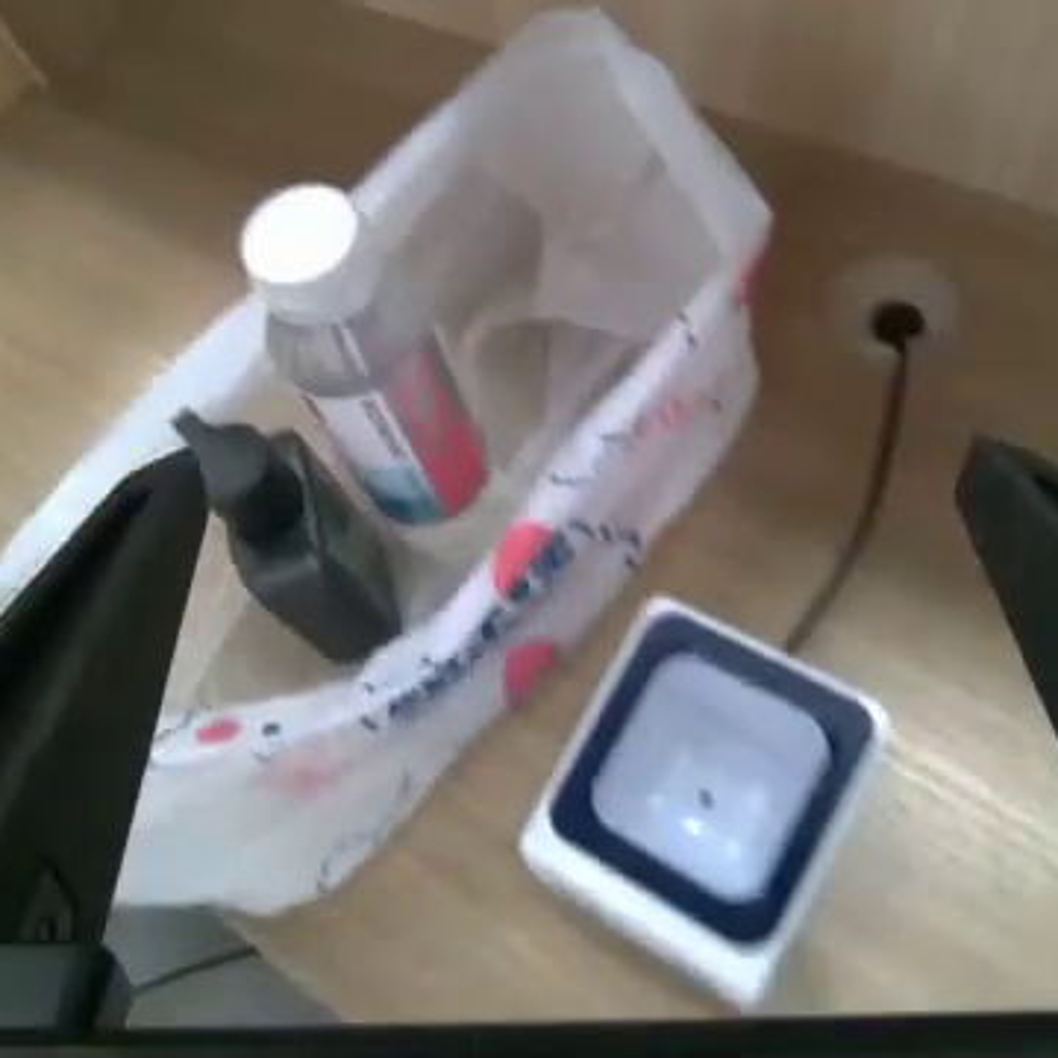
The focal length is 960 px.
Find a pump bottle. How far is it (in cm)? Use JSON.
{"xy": [286, 545], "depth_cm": 36.6}
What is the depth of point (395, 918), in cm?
35.8
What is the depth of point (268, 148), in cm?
57.9
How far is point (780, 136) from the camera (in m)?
0.495
